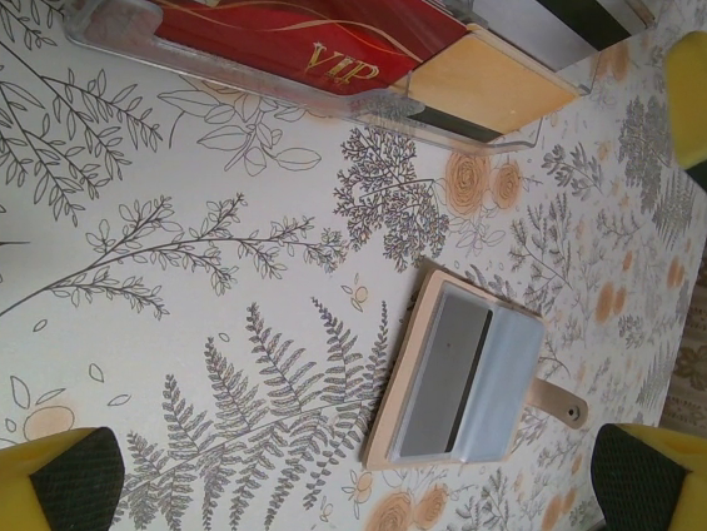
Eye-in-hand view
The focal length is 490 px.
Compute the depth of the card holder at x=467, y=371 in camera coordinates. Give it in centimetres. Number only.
27.4
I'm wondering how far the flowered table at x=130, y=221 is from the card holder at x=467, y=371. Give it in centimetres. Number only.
19.9
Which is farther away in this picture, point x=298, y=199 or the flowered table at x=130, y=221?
point x=298, y=199
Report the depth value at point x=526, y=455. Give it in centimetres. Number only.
38.1
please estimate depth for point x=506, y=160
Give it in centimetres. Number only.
28.1
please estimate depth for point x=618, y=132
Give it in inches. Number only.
15.3
